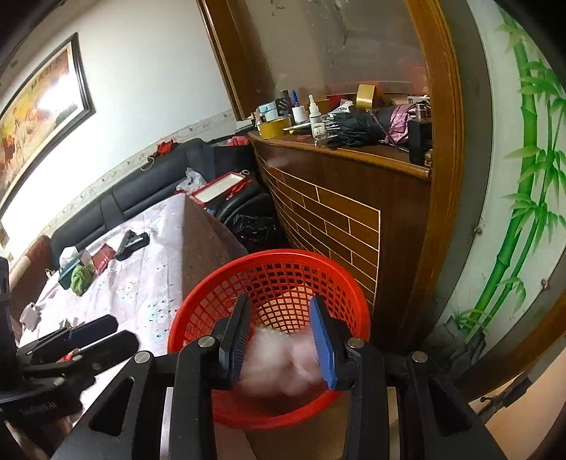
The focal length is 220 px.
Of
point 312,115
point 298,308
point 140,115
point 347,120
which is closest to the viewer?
point 298,308

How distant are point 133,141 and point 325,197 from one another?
5.515ft

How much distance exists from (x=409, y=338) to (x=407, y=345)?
0.06m

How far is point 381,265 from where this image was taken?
0.46 metres

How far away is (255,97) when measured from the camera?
3.521 ft

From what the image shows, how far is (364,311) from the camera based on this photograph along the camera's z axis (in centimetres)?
17.5

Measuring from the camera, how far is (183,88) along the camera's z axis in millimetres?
1265

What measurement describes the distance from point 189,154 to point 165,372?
5.286ft

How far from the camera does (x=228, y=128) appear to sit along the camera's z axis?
5.120 feet

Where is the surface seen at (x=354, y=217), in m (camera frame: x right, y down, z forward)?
(0.171, -0.061, 0.468)

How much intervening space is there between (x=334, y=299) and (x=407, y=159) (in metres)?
0.24

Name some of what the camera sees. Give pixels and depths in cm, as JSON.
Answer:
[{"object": "basket", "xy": [269, 280], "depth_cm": 28.8}]

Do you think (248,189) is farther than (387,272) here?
Yes

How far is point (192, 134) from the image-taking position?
148.8 cm

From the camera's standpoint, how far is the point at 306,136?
0.52m

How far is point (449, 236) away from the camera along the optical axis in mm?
254

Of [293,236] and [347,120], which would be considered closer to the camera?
[347,120]

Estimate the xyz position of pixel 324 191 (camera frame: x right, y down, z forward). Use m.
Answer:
(0.114, -0.130, 0.520)
